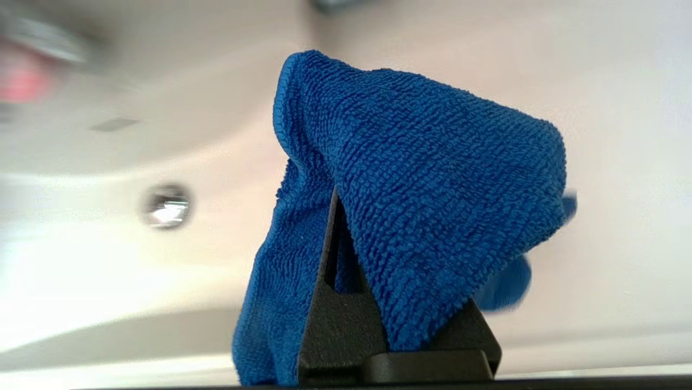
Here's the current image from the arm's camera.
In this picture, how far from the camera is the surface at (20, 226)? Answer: 56.7 centimeters
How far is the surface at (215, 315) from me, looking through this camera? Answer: 46.6 centimeters
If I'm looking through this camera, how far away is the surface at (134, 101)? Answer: 45.5 centimeters
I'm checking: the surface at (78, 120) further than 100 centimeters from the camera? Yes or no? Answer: No
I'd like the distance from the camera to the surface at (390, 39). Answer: 40.8 centimeters
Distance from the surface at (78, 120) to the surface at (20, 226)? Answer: 23.8 centimeters
